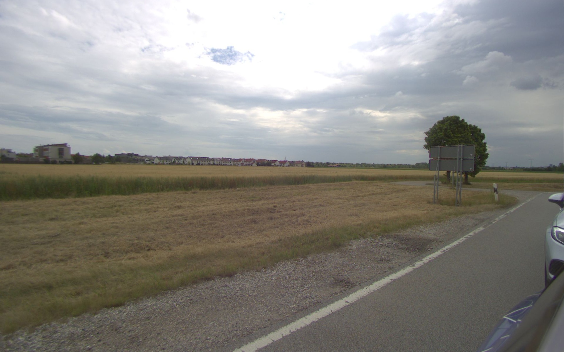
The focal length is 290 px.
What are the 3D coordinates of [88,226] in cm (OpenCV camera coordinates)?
(-474, 130, 730)

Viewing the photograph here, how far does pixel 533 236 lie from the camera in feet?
22.3

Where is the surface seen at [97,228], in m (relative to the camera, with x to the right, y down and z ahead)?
(-4.49, 1.34, 7.24)

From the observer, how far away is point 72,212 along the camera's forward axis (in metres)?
9.76

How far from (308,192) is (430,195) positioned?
7427 millimetres

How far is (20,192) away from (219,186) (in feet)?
35.8

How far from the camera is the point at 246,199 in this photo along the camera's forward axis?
47.7 feet

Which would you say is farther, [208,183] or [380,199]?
[208,183]

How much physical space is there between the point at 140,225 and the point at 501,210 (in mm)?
13061

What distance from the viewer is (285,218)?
9.02 m

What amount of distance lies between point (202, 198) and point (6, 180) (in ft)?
28.0

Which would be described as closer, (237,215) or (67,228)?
(67,228)

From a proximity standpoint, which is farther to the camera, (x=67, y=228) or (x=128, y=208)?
(x=128, y=208)

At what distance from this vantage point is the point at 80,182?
48.4ft

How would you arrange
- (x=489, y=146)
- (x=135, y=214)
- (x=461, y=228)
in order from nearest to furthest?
(x=461, y=228) < (x=135, y=214) < (x=489, y=146)

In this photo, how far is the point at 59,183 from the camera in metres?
14.3

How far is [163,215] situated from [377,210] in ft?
26.5

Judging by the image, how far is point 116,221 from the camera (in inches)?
337

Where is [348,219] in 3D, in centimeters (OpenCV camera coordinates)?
(224, 145, 926)

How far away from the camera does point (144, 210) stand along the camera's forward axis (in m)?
10.6

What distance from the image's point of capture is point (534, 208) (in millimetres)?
11860

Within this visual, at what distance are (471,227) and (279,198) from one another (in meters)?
8.88

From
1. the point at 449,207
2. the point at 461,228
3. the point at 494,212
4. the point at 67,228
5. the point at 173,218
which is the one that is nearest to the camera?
the point at 67,228
